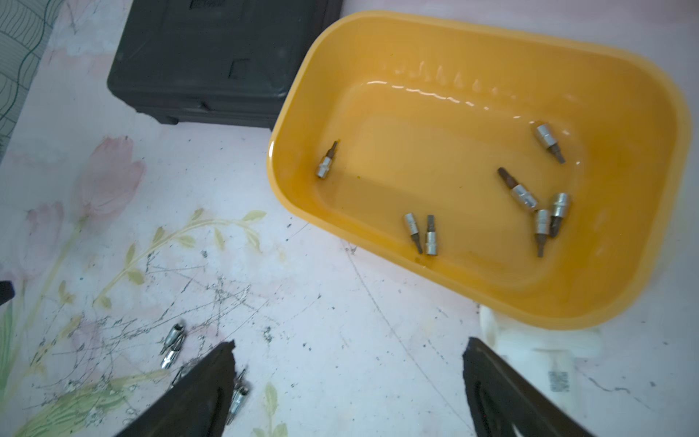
the shallow yellow plastic storage box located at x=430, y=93 vertical offset from gripper line, tool frame	8 cm up.
the shallow yellow plastic storage box lateral side vs the fingertips	Right.
fingertip plane to the shallow yellow plastic storage box	19 cm.
